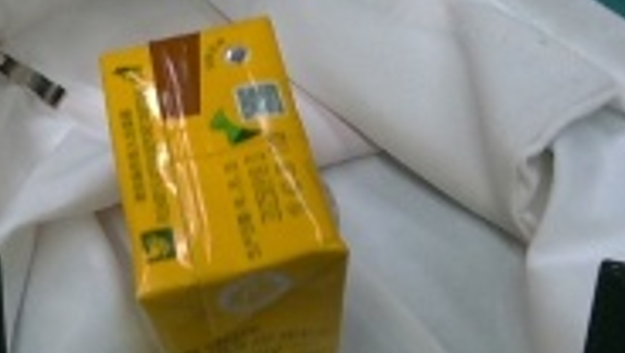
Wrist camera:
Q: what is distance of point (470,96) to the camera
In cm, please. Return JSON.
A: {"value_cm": 26}
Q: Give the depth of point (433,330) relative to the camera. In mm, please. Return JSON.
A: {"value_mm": 249}
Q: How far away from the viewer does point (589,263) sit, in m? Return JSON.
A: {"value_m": 0.22}
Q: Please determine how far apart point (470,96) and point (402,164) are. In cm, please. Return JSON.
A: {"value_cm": 4}
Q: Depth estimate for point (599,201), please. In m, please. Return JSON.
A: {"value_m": 0.23}
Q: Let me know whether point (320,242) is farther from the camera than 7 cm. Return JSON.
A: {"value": true}
